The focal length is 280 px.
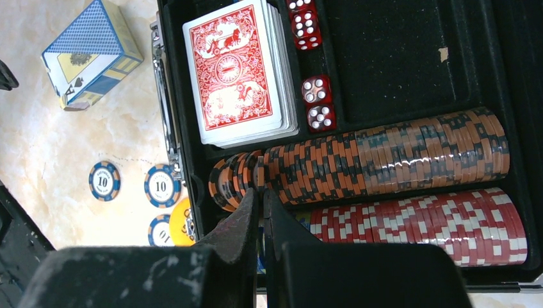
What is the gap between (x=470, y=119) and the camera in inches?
5.45

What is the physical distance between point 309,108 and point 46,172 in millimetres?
308

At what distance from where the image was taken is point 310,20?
178 millimetres

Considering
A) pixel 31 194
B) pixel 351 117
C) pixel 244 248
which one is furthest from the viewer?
pixel 31 194

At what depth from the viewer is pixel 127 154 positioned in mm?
268

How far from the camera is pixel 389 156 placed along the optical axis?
0.147 metres

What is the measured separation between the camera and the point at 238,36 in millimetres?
191

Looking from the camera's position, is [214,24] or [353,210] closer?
[353,210]

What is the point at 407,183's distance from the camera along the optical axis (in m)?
0.148

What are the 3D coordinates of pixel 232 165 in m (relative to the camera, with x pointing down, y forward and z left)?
(0.006, 0.183, 0.026)

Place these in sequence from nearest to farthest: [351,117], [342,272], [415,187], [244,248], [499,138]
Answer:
[342,272] < [244,248] < [499,138] < [415,187] < [351,117]

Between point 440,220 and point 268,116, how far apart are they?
0.116 metres

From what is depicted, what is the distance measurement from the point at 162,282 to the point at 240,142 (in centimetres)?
17.2

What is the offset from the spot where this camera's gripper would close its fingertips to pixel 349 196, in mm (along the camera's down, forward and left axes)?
(4, 16, -50)

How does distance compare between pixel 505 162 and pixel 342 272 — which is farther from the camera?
pixel 505 162

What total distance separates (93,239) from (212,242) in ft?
0.901

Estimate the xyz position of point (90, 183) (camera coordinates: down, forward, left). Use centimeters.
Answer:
(2.8, 28.1, 18.6)

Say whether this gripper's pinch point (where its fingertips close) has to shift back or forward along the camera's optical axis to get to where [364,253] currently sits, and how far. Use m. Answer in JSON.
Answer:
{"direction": "back", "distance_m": 0.116}

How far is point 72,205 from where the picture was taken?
0.295 metres

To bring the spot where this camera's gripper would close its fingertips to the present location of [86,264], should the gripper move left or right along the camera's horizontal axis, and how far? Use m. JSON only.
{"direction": "left", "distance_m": 0.018}

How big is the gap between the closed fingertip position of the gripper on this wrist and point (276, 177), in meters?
0.022

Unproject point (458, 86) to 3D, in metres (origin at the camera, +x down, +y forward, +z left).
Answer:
(-0.041, 0.164, -0.112)

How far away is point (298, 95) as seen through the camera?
0.189 metres

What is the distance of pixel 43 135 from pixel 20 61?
0.305 ft

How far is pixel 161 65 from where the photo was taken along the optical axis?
242 mm
